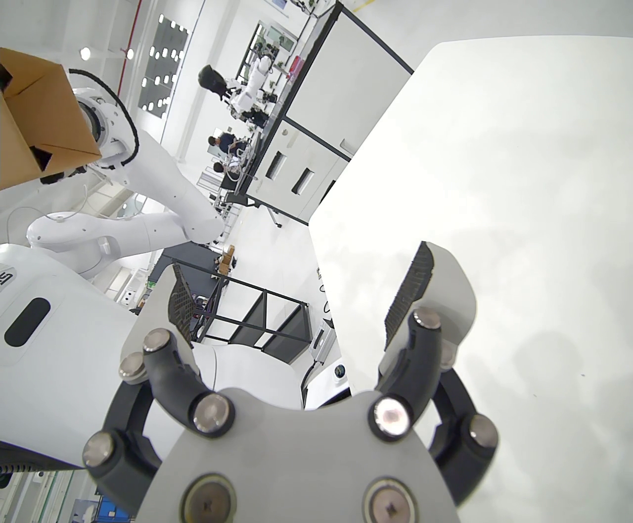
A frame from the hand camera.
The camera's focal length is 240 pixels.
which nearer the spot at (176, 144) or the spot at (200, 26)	The spot at (200, 26).
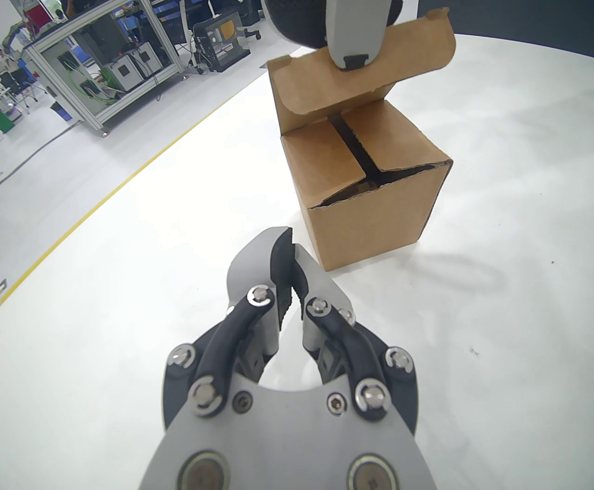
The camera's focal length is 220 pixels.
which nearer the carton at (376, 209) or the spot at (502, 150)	The carton at (376, 209).
